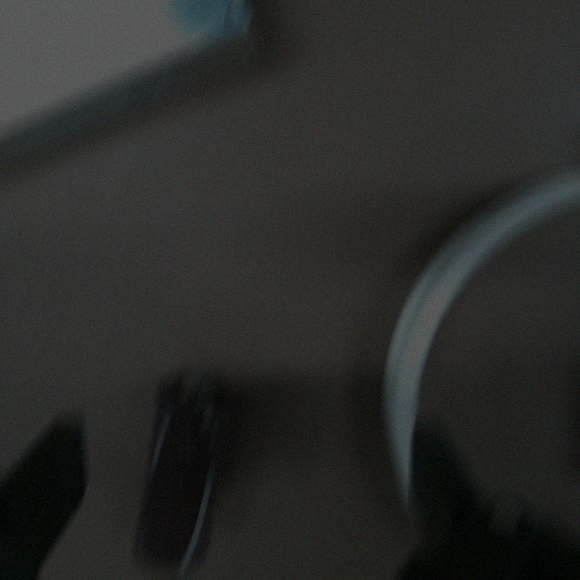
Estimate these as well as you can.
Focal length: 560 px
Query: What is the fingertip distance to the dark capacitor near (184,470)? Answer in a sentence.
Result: It's 4.1 cm.
